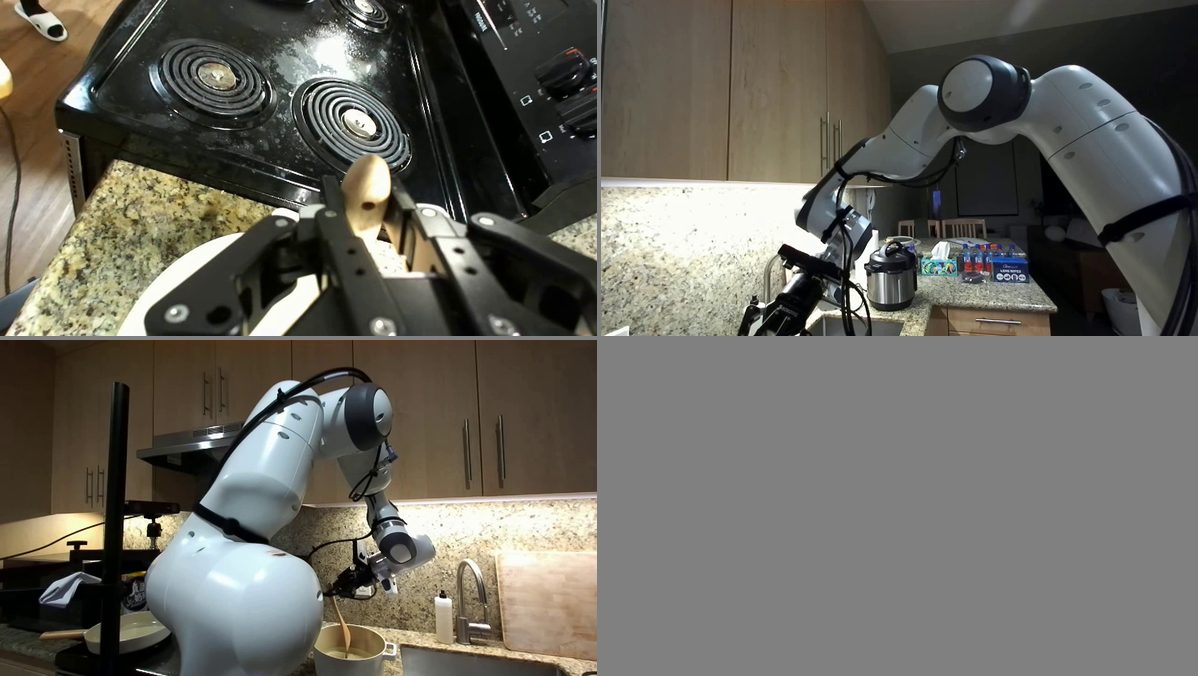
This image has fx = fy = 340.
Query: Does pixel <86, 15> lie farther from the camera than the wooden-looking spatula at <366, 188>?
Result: yes
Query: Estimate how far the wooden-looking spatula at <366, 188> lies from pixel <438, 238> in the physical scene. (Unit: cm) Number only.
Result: 5.3
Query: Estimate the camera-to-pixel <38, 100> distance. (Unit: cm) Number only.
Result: 136.5
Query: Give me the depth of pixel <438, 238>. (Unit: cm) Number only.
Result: 10.4
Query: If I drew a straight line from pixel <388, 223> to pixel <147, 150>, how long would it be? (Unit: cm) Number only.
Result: 34.3
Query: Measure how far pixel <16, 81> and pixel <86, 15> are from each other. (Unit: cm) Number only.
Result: 56.6
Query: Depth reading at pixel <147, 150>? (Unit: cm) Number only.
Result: 41.2
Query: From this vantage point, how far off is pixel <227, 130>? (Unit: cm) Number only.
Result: 45.4
